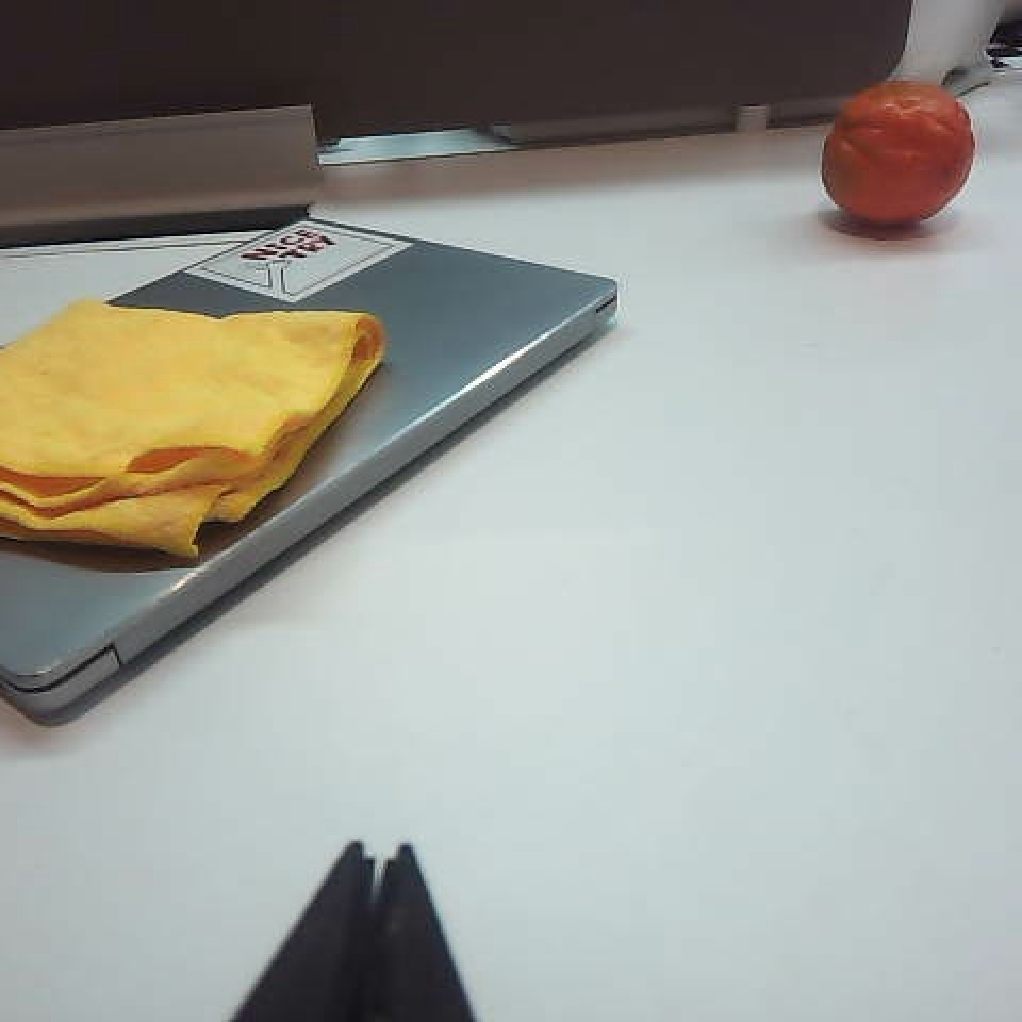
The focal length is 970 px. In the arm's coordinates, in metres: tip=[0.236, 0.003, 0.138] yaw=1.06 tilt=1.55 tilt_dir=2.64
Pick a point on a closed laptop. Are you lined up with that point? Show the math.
Closed laptop: pixel (463, 320)
Spot straight below the gripper: below the image
Offset right in the image: about -0.010 m
Offset up in the image: about 0.370 m
Image right, in the arm's axes = (cos(yaw), sin(yaw)) = (cos(1.06), sin(1.06)) = (0.489, 0.872)
Image up, in the arm's axes = (-sin(yaw), cos(yaw)) = (-0.872, 0.489)
Move = offset right * image right + offset up * image up = -0.010 * (0.489, 0.872) + 0.370 * (-0.872, 0.489) = (-0.328, 0.172) m
Target = tip + move = (0.236, 0.003) + (-0.328, 0.172) = (-0.092, 0.175) m
Distance to move = sqrt((-0.328)^2 + 0.172^2) = 0.370 m
Lined up (within 0.02 m)? 0.370 >= 0.02, so no
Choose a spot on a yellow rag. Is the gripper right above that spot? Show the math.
Yellow rag: pixel (130, 420)
Spot straight below the gripper: below the image
Offset right in the image: about -0.123 m
Offset up in the image: about 0.245 m
Image right, in the arm's axes = (cos(yaw), sin(yaw)) = (cos(1.06), sin(1.06)) = (0.489, 0.872)
Image up, in the arm's axes = (-sin(yaw), cos(yaw)) = (-0.872, 0.489)
Move = offset right * image right + offset up * image up = -0.123 * (0.489, 0.872) + 0.245 * (-0.872, 0.489) = (-0.274, 0.013) m
Target = tip + move = (0.236, 0.003) + (-0.274, 0.013) = (-0.038, 0.016) m
Distance to move = sqrt((-0.274)^2 + 0.013^2) = 0.274 m
Lined up (within 0.02 m)? 0.274 >= 0.02, so no
